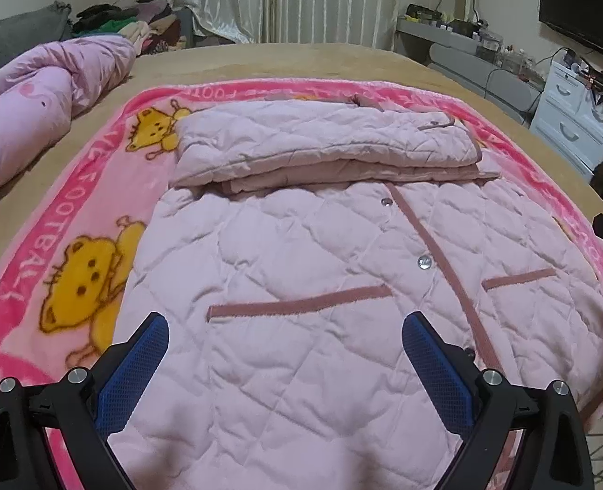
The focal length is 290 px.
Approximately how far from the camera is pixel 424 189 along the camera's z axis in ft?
1.150

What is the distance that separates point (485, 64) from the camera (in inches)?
53.86

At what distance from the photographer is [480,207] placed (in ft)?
1.076

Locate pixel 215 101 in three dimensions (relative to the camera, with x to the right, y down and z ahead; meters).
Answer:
(-0.200, -0.339, 0.600)

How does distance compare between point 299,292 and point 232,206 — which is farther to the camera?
point 232,206

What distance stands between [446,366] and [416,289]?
156mm

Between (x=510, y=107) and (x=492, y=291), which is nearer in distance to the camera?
(x=492, y=291)

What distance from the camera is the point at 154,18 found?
1434mm

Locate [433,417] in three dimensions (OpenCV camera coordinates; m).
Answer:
(0.091, 0.117, 0.154)

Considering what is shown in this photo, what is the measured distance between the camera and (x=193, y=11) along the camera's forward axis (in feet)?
5.813

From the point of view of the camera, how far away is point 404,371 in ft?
0.574

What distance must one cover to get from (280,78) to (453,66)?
1.756 meters

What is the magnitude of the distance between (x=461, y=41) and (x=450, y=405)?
8.312 ft

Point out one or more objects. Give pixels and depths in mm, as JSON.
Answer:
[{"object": "pale pink quilted jacket", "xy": [308, 313], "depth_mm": 204}]

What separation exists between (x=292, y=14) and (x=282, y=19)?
0.358 feet

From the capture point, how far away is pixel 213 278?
228 mm

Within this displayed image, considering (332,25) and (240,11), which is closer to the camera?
(240,11)

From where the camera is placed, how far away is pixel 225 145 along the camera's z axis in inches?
13.14
